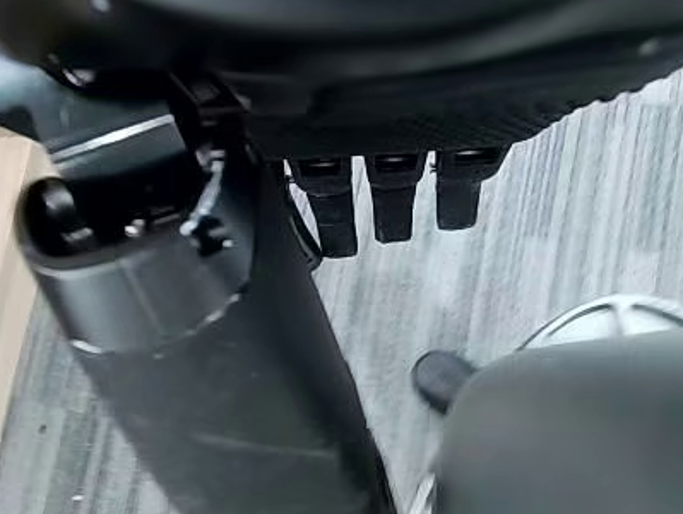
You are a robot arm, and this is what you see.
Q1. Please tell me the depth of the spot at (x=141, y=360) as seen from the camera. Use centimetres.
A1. 6cm

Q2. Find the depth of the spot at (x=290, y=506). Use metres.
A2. 0.08m

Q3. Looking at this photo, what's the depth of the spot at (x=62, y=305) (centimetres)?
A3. 6cm

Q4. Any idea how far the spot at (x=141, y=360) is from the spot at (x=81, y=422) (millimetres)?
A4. 675mm

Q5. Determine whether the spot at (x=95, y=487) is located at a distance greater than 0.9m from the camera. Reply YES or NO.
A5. NO

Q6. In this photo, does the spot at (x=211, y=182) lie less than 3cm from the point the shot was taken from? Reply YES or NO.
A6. NO

